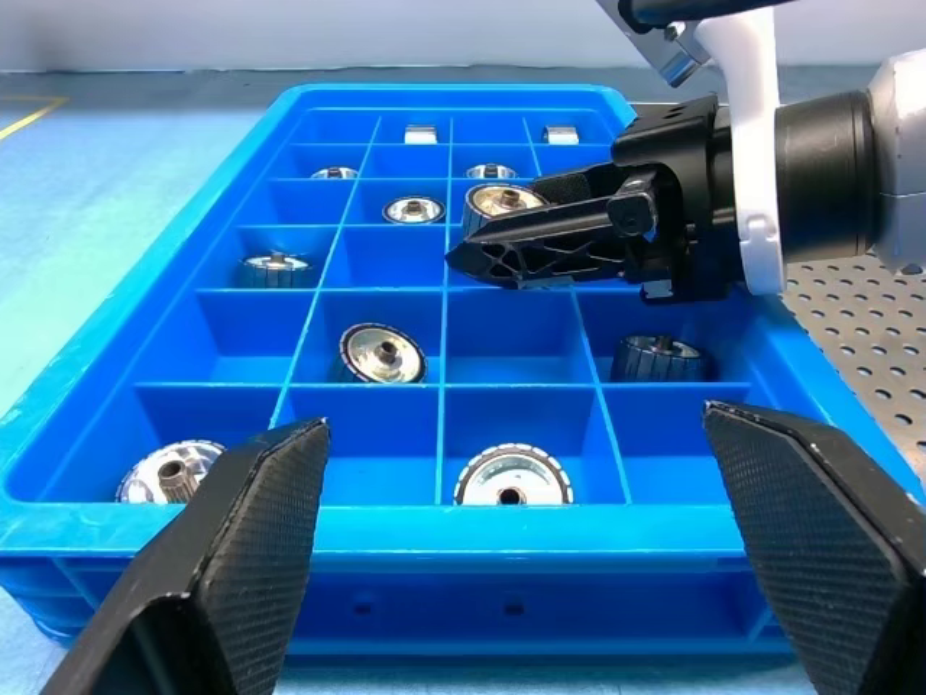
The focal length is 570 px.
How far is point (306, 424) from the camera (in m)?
0.094
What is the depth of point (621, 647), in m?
0.156
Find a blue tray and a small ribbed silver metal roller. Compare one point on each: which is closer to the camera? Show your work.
Blue tray: at (68, 435), depth ≈ 15.7 cm
Small ribbed silver metal roller: at (644, 358), depth ≈ 22.2 cm
Compare the depths: 15.7 < 22.2
Closer to the camera: blue tray
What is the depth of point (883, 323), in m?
0.325
